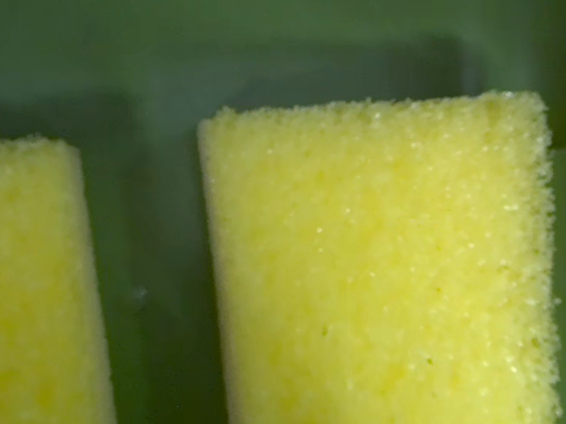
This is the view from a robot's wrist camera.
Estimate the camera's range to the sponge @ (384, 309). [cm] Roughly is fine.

10 cm

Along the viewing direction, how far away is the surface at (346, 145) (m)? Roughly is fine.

0.09 m

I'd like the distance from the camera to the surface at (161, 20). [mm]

94 mm

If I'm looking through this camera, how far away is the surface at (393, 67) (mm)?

103 mm

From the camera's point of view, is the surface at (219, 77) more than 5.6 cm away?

Yes

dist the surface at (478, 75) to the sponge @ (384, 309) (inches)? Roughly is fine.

2 in

